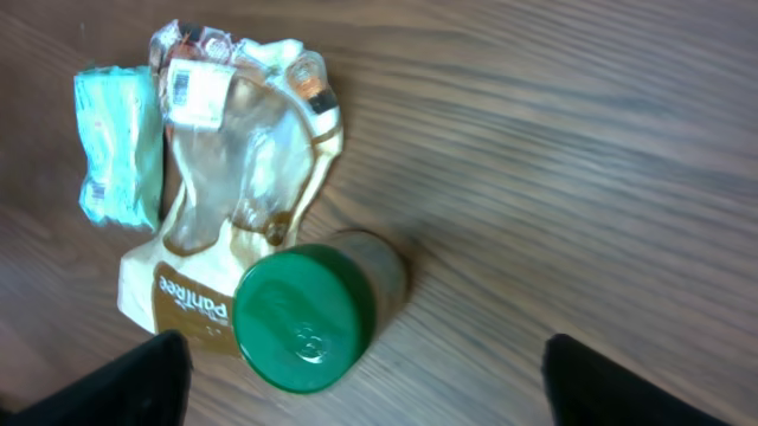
[request] how should u move the fingers to reach the green packet (side, height, depth)
Reply in plain English.
[reply] Go 18.6 cm left, 1.7 cm up and 20.4 cm forward.
[request] State the lateral offset of the barcode @ (182, 75) with respect to the gripper tips. Reply in plain English.
[reply] Approximately 12.5 cm left.
[request] If the end effector travels 30 cm straight along where it's pointed, does it stop short of the barcode @ (182, 75)?
[reply] nope
